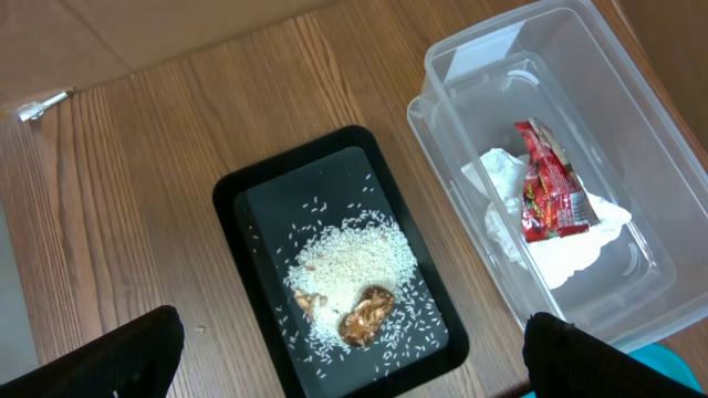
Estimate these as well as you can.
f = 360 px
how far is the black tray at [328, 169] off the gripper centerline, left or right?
Left: 3.2 cm
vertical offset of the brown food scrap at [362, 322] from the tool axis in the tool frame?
Down: 21.1 cm
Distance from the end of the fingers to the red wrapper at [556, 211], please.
Around 33.4 cm
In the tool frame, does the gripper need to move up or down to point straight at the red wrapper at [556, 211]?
Down
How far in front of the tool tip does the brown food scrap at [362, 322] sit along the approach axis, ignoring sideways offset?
Around 21.4 cm
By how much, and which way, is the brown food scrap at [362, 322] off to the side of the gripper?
Right: 0.7 cm
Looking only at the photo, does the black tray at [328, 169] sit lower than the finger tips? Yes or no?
No
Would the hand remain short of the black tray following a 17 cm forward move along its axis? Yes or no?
Yes
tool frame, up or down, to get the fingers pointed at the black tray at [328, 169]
Down
